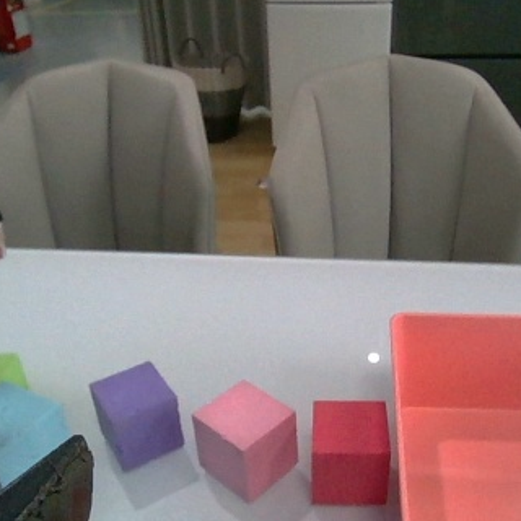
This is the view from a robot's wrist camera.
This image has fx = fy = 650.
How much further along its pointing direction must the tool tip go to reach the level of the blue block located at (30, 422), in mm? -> 307mm from the fingertips.
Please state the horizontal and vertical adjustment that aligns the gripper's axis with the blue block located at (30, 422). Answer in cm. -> It's 22cm left and 24cm down in the gripper's frame.
